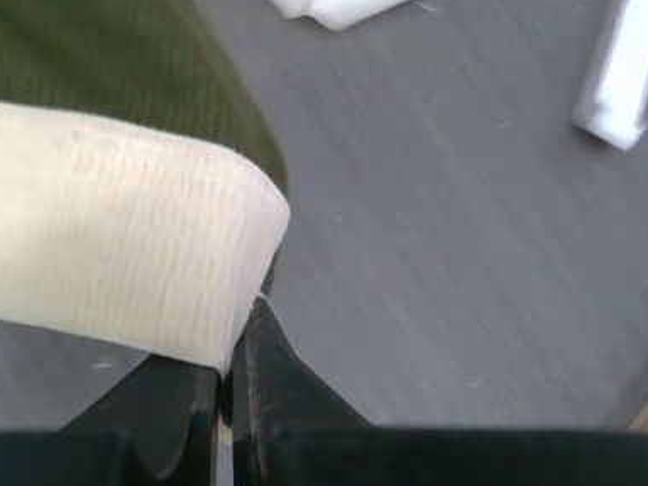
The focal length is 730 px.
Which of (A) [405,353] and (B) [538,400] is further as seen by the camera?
(B) [538,400]

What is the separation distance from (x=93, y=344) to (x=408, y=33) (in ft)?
0.789

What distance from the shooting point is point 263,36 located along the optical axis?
14.65 inches

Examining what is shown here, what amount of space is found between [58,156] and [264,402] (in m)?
0.052

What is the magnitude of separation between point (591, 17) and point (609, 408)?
23.7 cm

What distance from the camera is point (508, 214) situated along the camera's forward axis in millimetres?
409

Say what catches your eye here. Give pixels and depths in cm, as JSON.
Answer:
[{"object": "cream waistband", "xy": [22, 212], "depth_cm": 11.1}]

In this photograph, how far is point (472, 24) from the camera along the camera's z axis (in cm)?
43.1

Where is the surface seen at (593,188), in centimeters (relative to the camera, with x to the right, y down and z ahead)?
(15.2, -3.1, 43.8)

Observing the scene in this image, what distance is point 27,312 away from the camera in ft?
0.370

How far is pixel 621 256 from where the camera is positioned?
43.5cm

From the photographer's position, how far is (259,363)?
10.4 centimetres

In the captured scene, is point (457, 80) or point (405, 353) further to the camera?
point (457, 80)

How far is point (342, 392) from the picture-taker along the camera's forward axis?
34.6 centimetres

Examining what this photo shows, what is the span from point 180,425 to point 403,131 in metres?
0.329

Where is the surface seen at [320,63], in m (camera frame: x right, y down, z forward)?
(-0.003, -0.094, 0.383)

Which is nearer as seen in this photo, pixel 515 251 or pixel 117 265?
pixel 117 265

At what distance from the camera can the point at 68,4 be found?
12.1 centimetres
